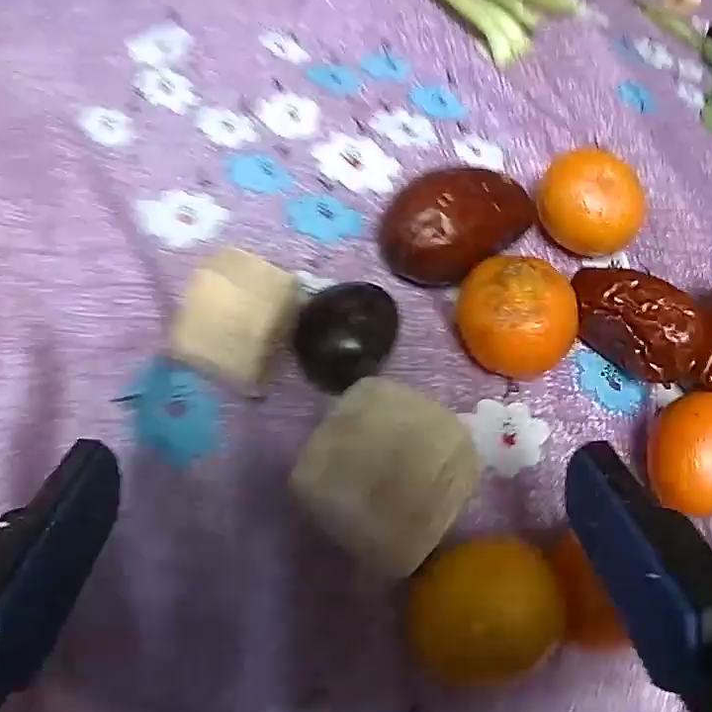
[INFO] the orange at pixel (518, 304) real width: 3.2 cm
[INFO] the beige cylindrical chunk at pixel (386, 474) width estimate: 3.4 cm
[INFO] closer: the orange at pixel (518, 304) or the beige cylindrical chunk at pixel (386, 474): the beige cylindrical chunk
